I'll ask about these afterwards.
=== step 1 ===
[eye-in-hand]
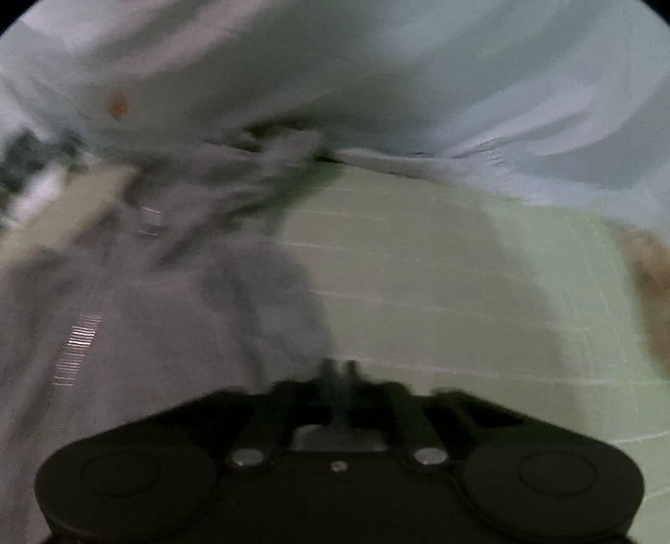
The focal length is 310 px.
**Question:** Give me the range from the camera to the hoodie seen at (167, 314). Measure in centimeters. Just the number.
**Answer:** 17.0

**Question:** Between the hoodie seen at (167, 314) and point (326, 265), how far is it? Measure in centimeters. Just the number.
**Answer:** 11.4

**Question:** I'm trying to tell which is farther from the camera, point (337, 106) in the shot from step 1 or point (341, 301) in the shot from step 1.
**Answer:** point (337, 106) in the shot from step 1

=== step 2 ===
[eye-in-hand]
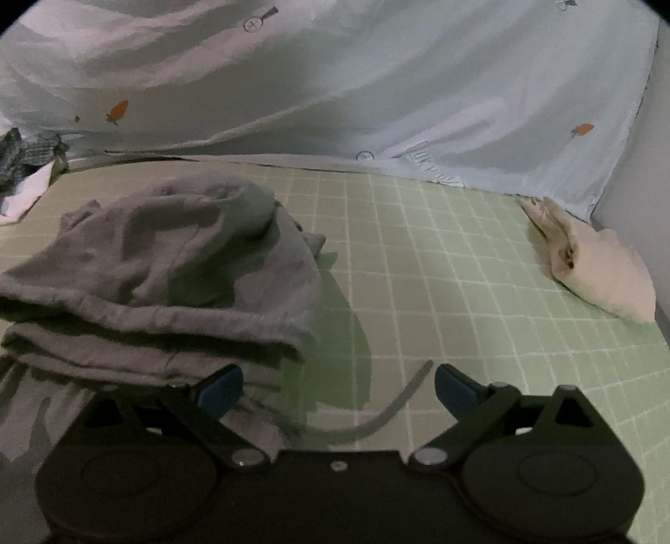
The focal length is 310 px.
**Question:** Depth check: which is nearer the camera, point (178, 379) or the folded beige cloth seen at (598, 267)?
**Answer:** point (178, 379)

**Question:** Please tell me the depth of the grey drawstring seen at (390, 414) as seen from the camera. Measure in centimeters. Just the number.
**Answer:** 20.1

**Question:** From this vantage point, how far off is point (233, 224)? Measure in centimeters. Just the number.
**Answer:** 18.1

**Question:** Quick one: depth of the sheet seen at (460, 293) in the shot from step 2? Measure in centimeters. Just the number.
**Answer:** 29.2

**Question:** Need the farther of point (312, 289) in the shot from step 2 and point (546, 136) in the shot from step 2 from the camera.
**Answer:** point (546, 136) in the shot from step 2

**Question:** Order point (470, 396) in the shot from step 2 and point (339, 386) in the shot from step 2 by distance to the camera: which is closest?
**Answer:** point (470, 396) in the shot from step 2

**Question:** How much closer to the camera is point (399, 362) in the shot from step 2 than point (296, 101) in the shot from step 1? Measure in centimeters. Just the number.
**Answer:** 6.0

